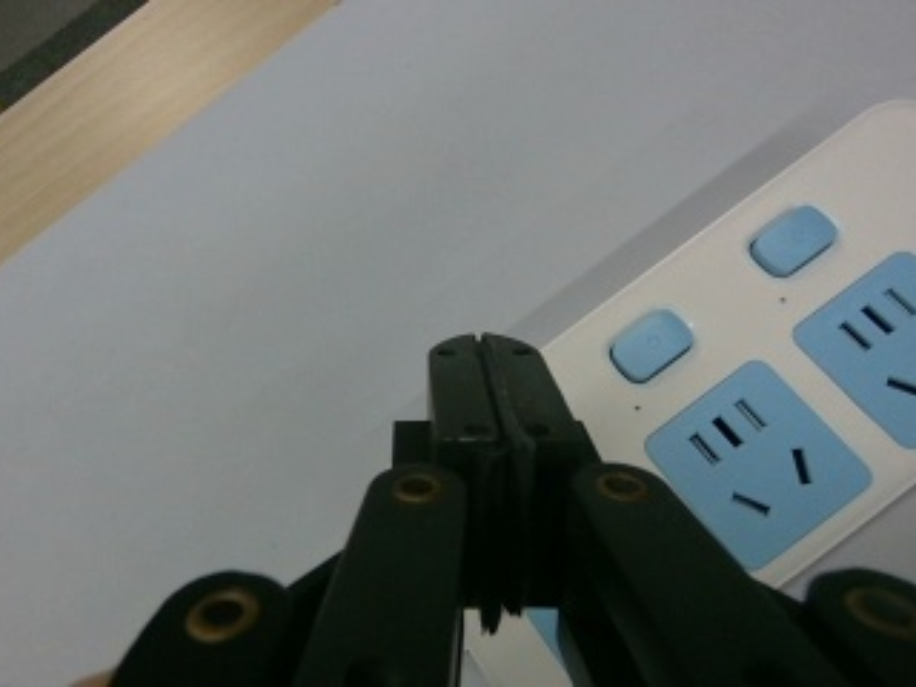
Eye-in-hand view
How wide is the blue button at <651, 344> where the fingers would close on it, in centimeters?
It measures about 1.3 cm.
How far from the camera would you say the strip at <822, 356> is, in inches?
The strip at <822, 356> sits about 5.5 in away.
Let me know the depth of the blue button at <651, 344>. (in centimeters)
The depth is 14.5 cm.
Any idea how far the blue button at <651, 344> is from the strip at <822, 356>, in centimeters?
Straight line: 3.7 cm.
